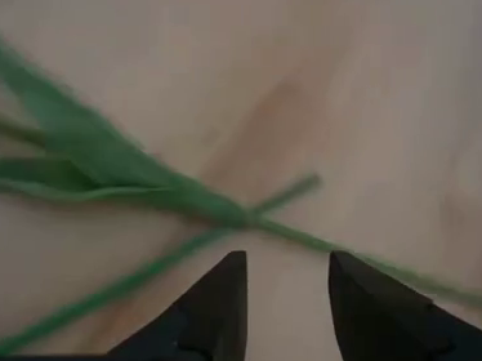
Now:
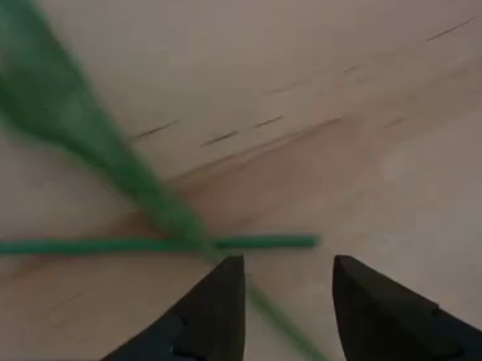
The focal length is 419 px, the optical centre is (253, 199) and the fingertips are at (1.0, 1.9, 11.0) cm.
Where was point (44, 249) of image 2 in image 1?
[125, 286]
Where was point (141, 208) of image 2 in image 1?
[185, 213]
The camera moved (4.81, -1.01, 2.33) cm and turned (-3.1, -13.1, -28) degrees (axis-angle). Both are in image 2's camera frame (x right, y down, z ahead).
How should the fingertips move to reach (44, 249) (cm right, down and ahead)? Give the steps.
Same point in image 1: (125, 286)
Lens distortion: small
With the camera's turn undone = (125, 286) rotated by (3.1, 13.1, 28) degrees = (203, 216)
Shift in x = 203 - 44 = 159 px
Pixels from centre = 203 - 253 = -50 px
Depth = (focal length * move right - pixels from centre * move ahead) / shift = (419 * 4.81 - (-50) * 2.33) / 159 = (2015.39 - (-116.5)) / 159 = 2131.89 / 159 = 13.4 cm
Right of the camera = (x - centre x) * depth / focal length = (44 - 253) * 13.4 / 419 = -6.7 cm
Down from the camera = (y - centre y) * depth / focal length = (249 - 199) * 13.4 / 419 = 1.6 cm
Offset = (right, down, depth) - fingertips = (-6.7, 1.6, 13.4) - (1.0, 1.9, 11.0) = (-7.7, -0.3, 2.4) cm
Between the fingers? no
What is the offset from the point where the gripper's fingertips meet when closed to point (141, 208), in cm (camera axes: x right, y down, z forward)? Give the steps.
Same point in image 1: (185, 213)
Lens distortion: small
With the camera's turn undone = (185, 213) rotated by (3.1, 13.1, 28) degrees = (284, 181)
Shift in x = 284 - 141 = 143 px
Pixels from centre = 284 - 253 = 31 px
Depth = (focal length * move right - pixels from centre * move ahead) / shift = (419 * 4.81 - 31 * 2.33) / 143 = (2015.39 - 72.23) / 143 = 1943.16 / 143 = 13.6 cm
Right of the camera = (x - centre x) * depth / focal length = (141 - 253) * 13.6 / 419 = -3.6 cm
Down from the camera = (y - centre y) * depth / focal length = (208 - 199) * 13.6 / 419 = 0.3 cm
Offset = (right, down, depth) - fingertips = (-3.6, 0.3, 13.6) - (1.0, 1.9, 11.0) = (-4.6, -1.6, 2.6) cm
Between the fingers? no
